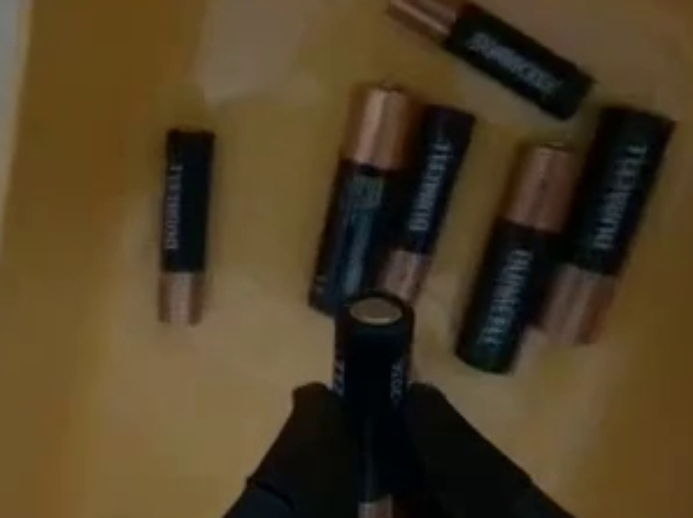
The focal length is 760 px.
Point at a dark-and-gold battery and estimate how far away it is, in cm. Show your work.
Position in the image: (189, 142)
Edges: (180, 324), (190, 131)
Size in the image = sqrt((190 - 180)^2 + (324 - 131)^2) = 193 px
Physical size ≈ 4.4 cm
Distance from the camera = focal length * physical size / size in the image = 760 * 4.4 / 193 = 17.3 cm
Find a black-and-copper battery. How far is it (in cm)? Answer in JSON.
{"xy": [431, 8], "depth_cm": 14.6}
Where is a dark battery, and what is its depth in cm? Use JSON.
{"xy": [447, 126], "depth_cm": 15.1}
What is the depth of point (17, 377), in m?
0.150
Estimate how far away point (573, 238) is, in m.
0.153
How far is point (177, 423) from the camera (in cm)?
19.0
